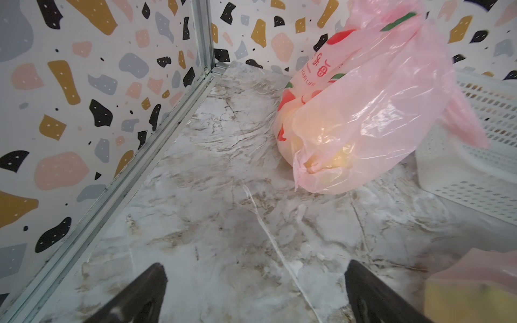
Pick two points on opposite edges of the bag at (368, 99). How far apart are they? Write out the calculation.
Physical size ~ 18.0 cm
Edge pixels: (345, 24), (390, 168)
Size in the image = sqrt((390 - 345)**2 + (168 - 24)**2) = 151 px
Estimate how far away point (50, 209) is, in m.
0.250
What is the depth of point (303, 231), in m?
0.263
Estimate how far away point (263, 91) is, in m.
0.434
